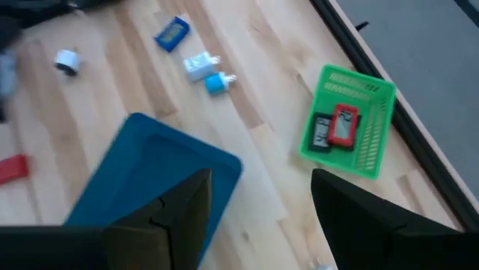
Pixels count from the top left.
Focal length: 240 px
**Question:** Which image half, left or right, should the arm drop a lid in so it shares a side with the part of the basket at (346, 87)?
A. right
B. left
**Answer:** A.

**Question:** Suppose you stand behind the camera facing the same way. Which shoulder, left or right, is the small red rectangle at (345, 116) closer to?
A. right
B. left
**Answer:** A.

